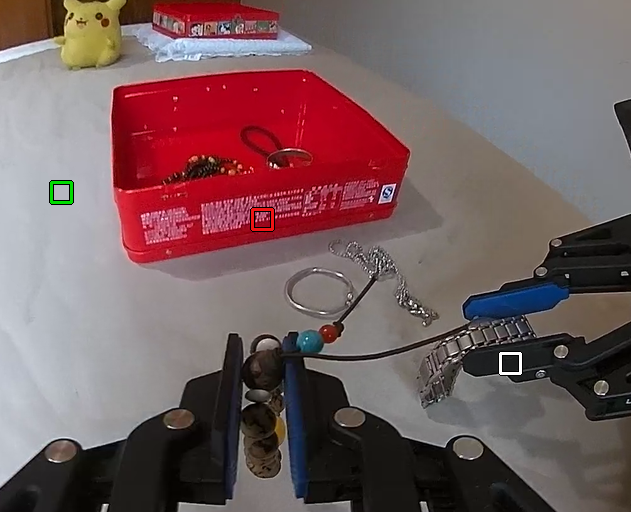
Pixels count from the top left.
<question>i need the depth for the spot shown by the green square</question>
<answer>about 315 mm</answer>
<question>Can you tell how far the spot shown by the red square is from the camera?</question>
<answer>about 297 mm</answer>
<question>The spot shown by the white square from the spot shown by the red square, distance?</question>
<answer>about 207 mm</answer>
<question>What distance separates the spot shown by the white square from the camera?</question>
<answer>about 160 mm</answer>
